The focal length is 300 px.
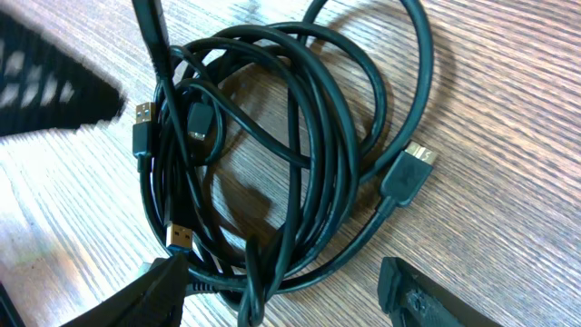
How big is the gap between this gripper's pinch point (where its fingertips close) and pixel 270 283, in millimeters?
37

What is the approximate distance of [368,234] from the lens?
0.13 meters

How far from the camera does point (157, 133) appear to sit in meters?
0.16

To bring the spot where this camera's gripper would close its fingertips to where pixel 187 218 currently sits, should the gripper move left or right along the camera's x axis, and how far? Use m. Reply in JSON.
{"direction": "left", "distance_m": 0.055}

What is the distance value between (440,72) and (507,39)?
2.6 cm

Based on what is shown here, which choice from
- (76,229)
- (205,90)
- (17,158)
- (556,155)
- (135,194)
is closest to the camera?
(556,155)

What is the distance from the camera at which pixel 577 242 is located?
0.11 meters

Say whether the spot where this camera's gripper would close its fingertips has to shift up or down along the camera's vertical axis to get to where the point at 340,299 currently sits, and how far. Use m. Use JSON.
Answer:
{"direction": "down", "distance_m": 0.034}

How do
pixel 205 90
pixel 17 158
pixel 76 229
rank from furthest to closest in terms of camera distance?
pixel 17 158, pixel 76 229, pixel 205 90

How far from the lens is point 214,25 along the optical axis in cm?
18.3

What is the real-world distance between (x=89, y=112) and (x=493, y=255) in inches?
6.60

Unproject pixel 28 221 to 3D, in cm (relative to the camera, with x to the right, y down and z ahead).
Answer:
(-25.9, 5.8, 29.1)

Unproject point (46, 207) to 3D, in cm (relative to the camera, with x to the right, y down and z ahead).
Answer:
(-22.8, 4.2, 27.6)

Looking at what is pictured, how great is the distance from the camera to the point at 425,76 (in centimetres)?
11.9

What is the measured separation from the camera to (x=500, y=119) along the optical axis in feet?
0.39

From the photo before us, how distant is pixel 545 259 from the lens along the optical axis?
11.2cm

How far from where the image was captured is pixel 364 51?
0.465ft

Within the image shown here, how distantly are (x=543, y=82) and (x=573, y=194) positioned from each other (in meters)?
0.04

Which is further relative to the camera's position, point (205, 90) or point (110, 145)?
point (110, 145)

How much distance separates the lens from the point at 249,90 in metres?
0.17

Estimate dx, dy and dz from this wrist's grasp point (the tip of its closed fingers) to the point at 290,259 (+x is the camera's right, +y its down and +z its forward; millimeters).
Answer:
(1, 6, 29)

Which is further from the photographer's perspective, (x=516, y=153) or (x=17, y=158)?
(x=17, y=158)

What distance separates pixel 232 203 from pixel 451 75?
13.1cm

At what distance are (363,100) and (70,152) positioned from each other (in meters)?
0.26

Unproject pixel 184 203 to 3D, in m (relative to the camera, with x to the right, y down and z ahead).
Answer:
(-0.057, 0.023, 0.164)

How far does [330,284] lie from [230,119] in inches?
4.27

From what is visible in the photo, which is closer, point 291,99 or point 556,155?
point 556,155
